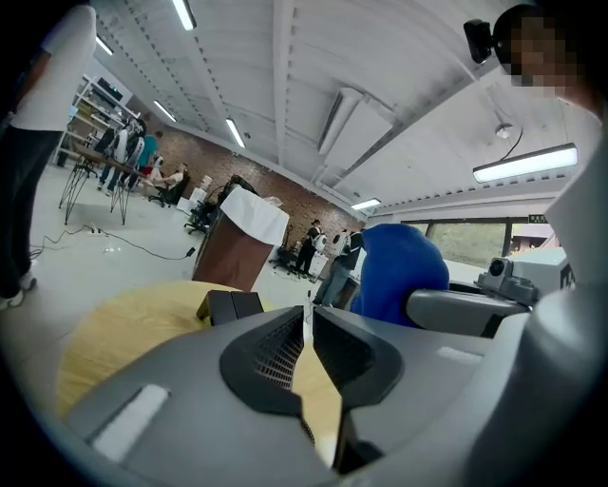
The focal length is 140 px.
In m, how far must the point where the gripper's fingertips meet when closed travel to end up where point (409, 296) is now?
0.071

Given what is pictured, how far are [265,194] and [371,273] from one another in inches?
180.61

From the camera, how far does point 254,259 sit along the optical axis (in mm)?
931

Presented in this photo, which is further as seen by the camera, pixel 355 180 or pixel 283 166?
pixel 283 166

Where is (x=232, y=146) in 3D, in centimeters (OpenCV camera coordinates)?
(-244.4, -302.4, 393.6)

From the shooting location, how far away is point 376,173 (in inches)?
108.67

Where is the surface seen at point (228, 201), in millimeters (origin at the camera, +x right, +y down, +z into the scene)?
(-458, -215, 768)

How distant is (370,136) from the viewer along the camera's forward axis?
1.613m

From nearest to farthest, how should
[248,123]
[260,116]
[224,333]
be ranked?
[224,333] < [260,116] < [248,123]

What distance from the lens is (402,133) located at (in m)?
1.409

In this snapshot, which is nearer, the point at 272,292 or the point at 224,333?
the point at 224,333

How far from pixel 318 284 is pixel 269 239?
10.464 feet

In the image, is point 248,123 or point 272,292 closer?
point 272,292

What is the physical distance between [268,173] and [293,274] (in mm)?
3219

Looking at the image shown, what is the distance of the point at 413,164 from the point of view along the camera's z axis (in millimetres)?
1944

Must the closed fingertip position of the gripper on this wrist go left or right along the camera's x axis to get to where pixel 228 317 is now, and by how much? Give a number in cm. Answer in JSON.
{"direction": "left", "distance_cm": 14.7}

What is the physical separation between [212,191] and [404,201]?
5.455 meters

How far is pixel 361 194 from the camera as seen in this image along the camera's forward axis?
3.927 metres

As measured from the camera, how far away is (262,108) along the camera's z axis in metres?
2.285

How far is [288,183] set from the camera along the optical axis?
442.3 centimetres

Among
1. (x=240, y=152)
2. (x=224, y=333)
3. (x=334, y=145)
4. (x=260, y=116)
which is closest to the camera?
(x=224, y=333)

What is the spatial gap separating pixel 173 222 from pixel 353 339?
3.714m

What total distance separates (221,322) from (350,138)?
7.953 feet

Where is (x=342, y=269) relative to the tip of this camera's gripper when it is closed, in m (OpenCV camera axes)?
(0.620, 0.504, 2.306)

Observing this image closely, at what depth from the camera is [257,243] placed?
908 mm

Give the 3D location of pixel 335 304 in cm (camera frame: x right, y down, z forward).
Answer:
(51.9, 118.8, 236.1)

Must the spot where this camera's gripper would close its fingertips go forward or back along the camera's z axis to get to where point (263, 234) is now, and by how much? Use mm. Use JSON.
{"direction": "forward", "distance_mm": 774}
